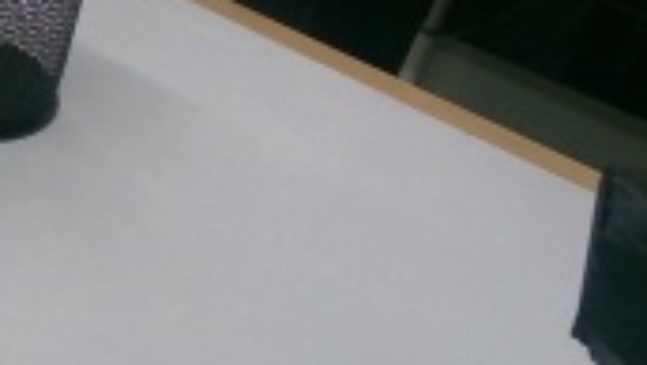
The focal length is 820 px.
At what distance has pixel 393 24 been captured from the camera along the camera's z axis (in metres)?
1.78

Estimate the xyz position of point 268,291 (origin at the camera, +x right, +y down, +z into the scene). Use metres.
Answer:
(-0.019, 0.036, 0.270)

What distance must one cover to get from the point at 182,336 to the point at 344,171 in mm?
152

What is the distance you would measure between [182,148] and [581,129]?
5.003 ft

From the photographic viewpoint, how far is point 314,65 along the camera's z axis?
0.47 meters

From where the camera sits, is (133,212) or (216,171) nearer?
(133,212)

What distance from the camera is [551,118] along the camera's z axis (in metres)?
1.75

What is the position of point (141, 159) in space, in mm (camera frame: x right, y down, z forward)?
(-71, -9, 312)

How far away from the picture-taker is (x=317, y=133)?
0.39 metres

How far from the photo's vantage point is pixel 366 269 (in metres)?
0.30

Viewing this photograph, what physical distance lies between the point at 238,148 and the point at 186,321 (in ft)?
0.41

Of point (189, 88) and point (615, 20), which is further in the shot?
point (615, 20)

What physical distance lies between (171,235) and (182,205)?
0.86 inches

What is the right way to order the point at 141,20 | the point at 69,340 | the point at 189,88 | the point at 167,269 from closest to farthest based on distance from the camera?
the point at 69,340, the point at 167,269, the point at 189,88, the point at 141,20

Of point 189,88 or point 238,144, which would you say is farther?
point 189,88

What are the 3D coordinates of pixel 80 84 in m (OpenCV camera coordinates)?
(-0.107, -0.043, 0.348)

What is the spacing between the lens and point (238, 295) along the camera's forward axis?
0.856 feet

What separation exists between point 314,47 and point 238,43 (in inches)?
4.53

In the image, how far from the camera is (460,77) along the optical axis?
1.78 m

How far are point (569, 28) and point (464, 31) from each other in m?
0.21

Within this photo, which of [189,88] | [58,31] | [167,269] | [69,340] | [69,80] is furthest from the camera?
[189,88]

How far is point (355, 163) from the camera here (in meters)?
0.38

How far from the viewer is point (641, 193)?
0.09 meters
